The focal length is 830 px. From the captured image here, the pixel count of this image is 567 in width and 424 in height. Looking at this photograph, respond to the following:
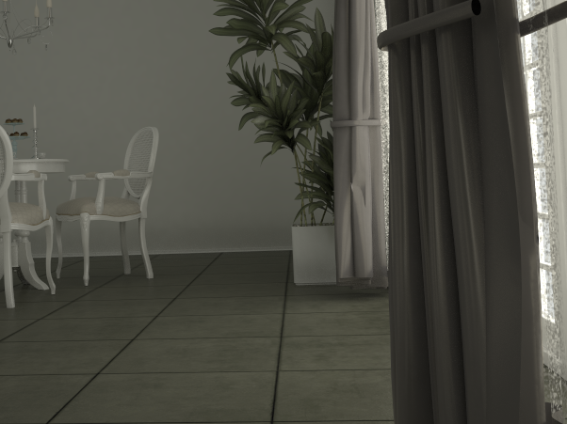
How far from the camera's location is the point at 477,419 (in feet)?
5.33

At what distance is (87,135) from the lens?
7638 mm

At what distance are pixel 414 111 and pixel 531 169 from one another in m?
0.25

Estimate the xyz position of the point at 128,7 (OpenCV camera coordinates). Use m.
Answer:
(-1.45, -1.91, 7.58)

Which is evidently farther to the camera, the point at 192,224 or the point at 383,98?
the point at 192,224

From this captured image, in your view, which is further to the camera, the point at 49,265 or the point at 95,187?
the point at 95,187

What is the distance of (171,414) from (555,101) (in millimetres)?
1455

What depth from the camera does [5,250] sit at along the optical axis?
452 cm

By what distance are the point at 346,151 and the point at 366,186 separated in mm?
212

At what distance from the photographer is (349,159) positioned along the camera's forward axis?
4434 millimetres

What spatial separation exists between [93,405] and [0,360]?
2.74 ft

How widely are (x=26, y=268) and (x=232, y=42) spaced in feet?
10.6

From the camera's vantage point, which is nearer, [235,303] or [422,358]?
[422,358]

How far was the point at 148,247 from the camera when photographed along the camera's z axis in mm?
7669

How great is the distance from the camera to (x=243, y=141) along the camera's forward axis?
7616 millimetres

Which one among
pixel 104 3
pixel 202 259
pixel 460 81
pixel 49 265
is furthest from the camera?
pixel 104 3

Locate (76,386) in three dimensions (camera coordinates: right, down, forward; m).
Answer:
(-0.67, 0.56, 2.70)

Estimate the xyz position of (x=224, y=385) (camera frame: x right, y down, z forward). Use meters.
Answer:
(-0.19, 0.55, 2.68)

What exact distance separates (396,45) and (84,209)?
3.98 m

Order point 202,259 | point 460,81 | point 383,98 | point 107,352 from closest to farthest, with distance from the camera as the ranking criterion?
point 460,81 < point 107,352 < point 383,98 < point 202,259

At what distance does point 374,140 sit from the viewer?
448cm

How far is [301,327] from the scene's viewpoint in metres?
3.68

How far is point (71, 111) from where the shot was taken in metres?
7.63
